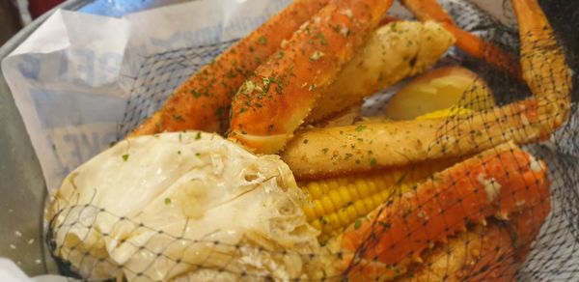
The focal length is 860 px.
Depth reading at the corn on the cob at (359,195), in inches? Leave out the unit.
19.9
